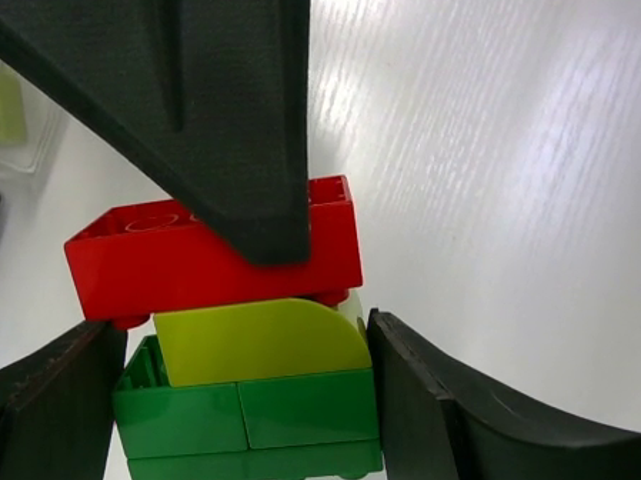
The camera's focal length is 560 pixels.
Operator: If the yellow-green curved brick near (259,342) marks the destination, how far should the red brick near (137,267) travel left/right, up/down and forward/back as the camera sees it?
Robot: right: 0.026 meters, down: 0.016 meters, forward: 0.003 meters
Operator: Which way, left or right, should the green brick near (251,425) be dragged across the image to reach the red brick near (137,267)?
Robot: left
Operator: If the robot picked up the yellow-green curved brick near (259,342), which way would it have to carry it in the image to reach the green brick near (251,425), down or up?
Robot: down
